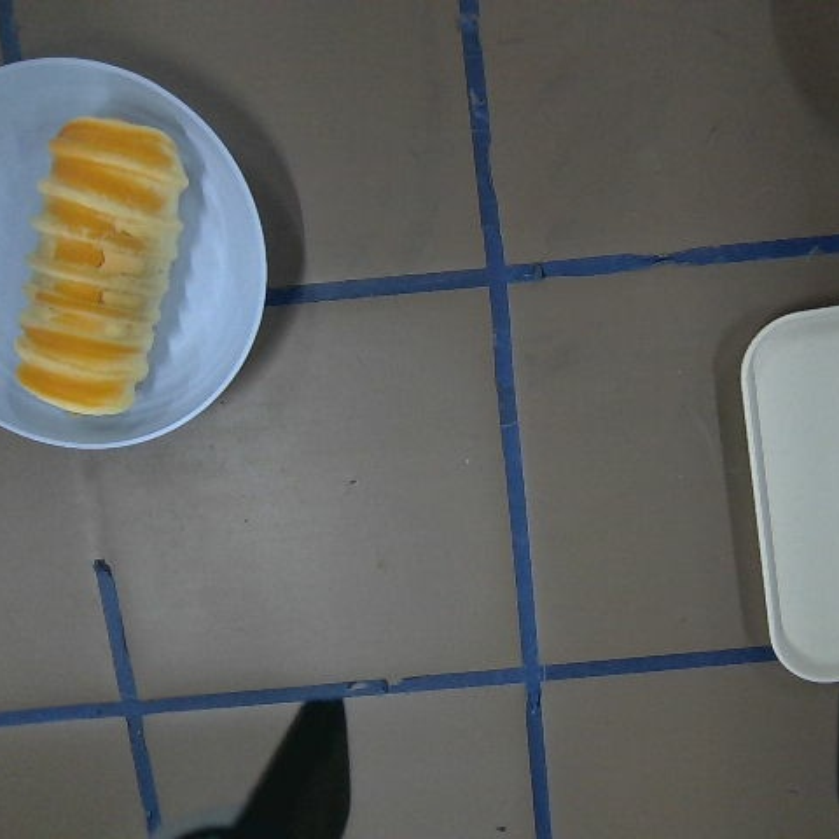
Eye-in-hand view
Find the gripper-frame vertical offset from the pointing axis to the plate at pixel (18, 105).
19.4 cm up.

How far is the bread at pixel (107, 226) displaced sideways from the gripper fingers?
21.9 cm left.

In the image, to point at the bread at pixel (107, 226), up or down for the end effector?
Up.

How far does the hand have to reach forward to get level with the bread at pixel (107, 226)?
24.7 cm.

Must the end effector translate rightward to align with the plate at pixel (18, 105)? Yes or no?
No.

